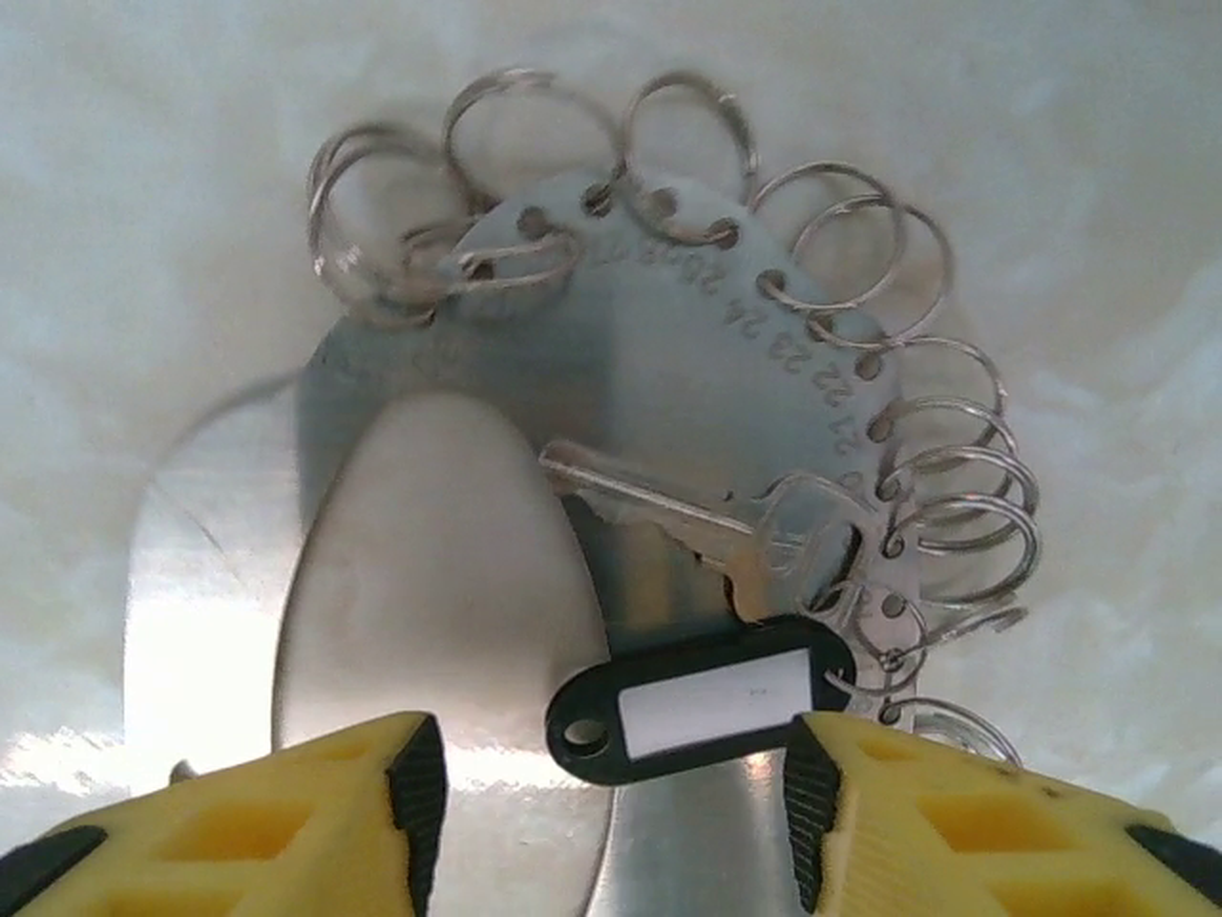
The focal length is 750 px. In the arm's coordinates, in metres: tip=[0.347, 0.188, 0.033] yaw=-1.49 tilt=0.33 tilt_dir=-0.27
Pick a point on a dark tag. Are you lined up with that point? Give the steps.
Dark tag: at (697, 698)
Going straight down, the gripper lands at: (599, 683)
Error right in the picture ≈ 0.015 m
Error up in the picture ≈ -0.003 m
Picture right, in the arm's axes = (cos(yaw), sin(yaw)) = (cos(-1.49), sin(-1.49)) = (0.081, -0.997)
Picture up, in the arm's axes = (-sin(yaw), cos(yaw)) = (0.997, 0.081)
Move = error right × picture right + error up × picture up = 0.015 × (0.081, -0.997) + (-0.003) × (0.997, 0.081) = (-0.002, -0.015) m
Target = tip + move = (0.347, 0.188) + (-0.002, -0.015) = (0.345, 0.173) m
Length of the move = √((-0.002)² + (-0.015)²) = 0.015 m
Lined up (within 0.02 m)? 0.015 < 0.02, so yes
